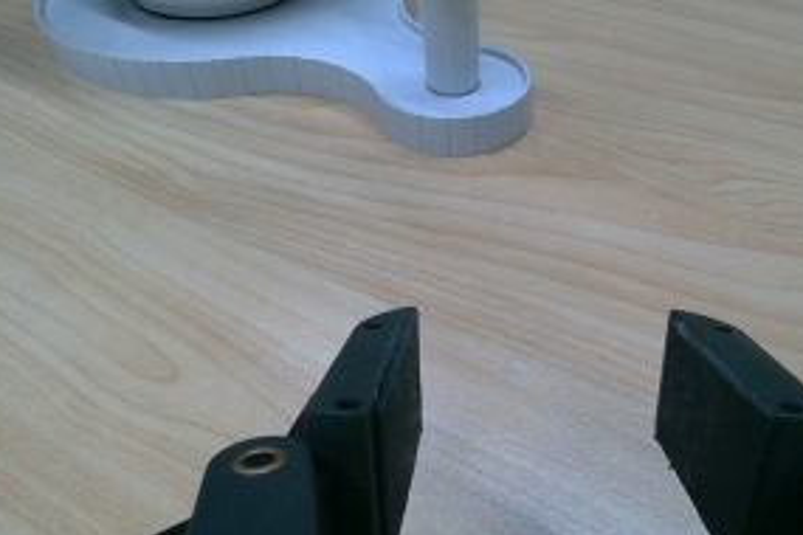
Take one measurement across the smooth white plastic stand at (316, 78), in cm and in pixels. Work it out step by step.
Real span ~ 17.9 cm
Edge pixels: (88, 78), (531, 78)
Span in the image = 531 - 88 = 443 px
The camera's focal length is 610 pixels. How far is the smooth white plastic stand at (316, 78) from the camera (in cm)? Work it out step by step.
Distance from the camera = focal length * real span / span in the image = 610 * 17.9 / 443 = 24.6 cm
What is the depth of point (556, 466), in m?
0.14
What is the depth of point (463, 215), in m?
0.20
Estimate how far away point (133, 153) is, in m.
0.22
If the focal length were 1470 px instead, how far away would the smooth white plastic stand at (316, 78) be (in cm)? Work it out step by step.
Distance from the camera = focal length * real span / span in the image = 1470 * 17.9 / 443 = 59.4 cm
